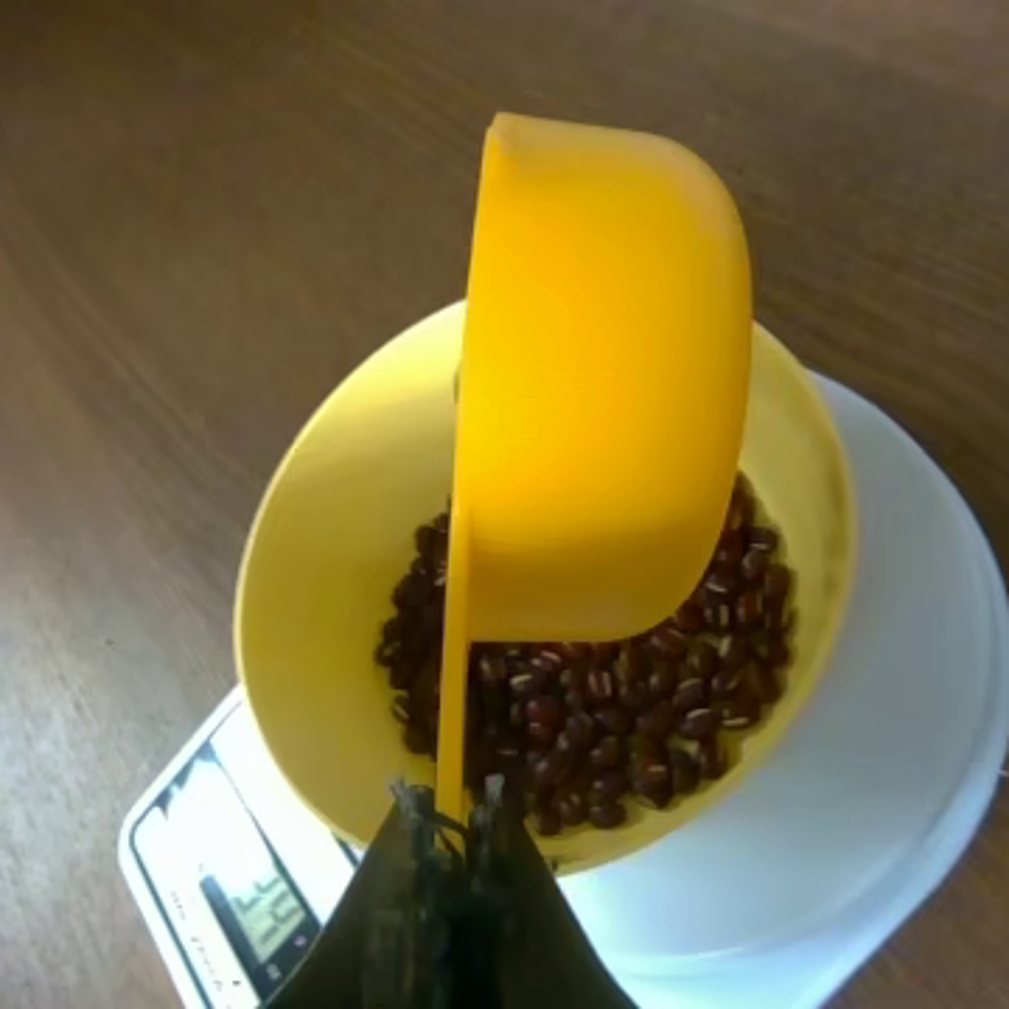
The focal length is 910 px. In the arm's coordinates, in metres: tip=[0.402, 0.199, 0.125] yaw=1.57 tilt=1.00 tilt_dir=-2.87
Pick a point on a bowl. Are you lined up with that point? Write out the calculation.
Bowl: pixel (357, 486)
Where the gripper would land if it went straight down: (661, 918)
Gap right in the picture ≈ -0.054 m
Gap up in the picture ≈ 0.090 m
Picture right, in the arm's axes = (cos(yaw), sin(yaw)) = (cos(1.57), sin(1.57)) = (0.001, 1.000)
Picture up, in the arm's axes = (-sin(yaw), cos(yaw)) = (-1.000, 0.001)
Move = gap right × picture right + gap up × picture up = -0.054 × (0.001, 1.000) + 0.090 × (-1.000, 0.001) = (-0.090, -0.054) m
Target = tip + move = (0.402, 0.199) + (-0.090, -0.054) = (0.312, 0.145) m
Length of the move = √((-0.090)² + (-0.054)²) = 0.105 m
Lined up (within 0.02 m)? 0.105 ≥ 0.02, so no
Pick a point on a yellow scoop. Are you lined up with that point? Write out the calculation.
Yellow scoop: pixel (606, 334)
Where the gripper would land if it went straight down: (661, 918)
Gap right in the picture ≈ 0.021 m (measured in the arm's xy plane; from this camera angle, the point appears left of the landing spot)
Gap up in the picture ≈ 0.055 m
Picture right, in the arm's axes = (cos(yaw), sin(yaw)) = (cos(1.57), sin(1.57)) = (0.001, 1.000)
Picture up, in the arm's axes = (-sin(yaw), cos(yaw)) = (-1.000, 0.001)
Move = gap right × picture right + gap up × picture up = 0.021 × (0.001, 1.000) + 0.055 × (-1.000, 0.001) = (-0.055, 0.021) m
Target = tip + move = (0.402, 0.199) + (-0.055, 0.021) = (0.347, 0.220) m
Length of the move = √((-0.055)² + 0.021²) = 0.059 m
Lined up (within 0.02 m)? 0.059 ≥ 0.02, so no
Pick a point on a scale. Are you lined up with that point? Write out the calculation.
Scale: pixel (788, 881)
Where the gripper would land if it went straight down: (661, 918)
Gap right in the picture ≈ 0.024 m
Gap up in the picture ≈ 0.005 m
Picture right, in the arm's axes = (cos(yaw), sin(yaw)) = (cos(1.57), sin(1.57)) = (0.001, 1.000)
Picture up, in the arm's axes = (-sin(yaw), cos(yaw)) = (-1.000, 0.001)
Move = gap right × picture right + gap up × picture up = 0.024 × (0.001, 1.000) + 0.005 × (-1.000, 0.001) = (-0.005, 0.024) m
Target = tip + move = (0.402, 0.199) + (-0.005, 0.024) = (0.397, 0.223) m
Length of the move = √((-0.005)² + 0.024²) = 0.025 m
Lined up (within 0.02 m)? 0.025 ≥ 0.02, so no
